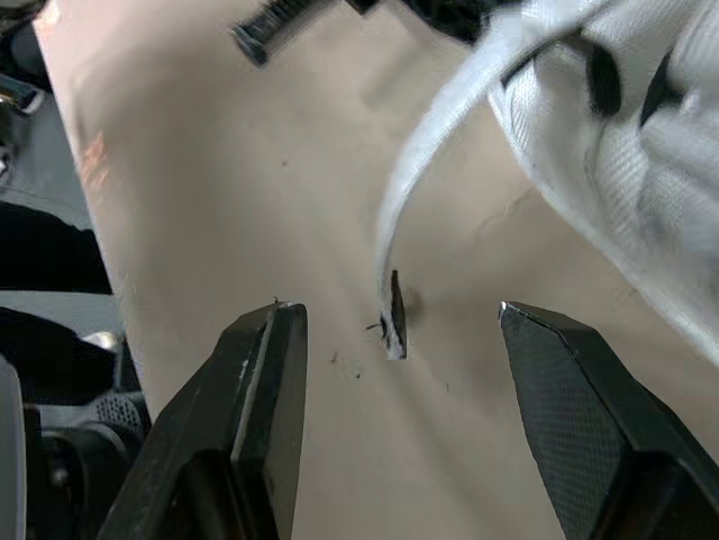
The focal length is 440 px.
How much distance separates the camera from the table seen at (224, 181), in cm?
about 20 centimeters
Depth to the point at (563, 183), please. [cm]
about 13 centimeters
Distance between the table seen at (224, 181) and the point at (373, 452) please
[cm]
about 13 centimeters
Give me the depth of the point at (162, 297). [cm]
about 19 centimeters
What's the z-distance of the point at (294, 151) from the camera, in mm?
about 184 millimeters
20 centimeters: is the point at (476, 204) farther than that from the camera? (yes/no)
no
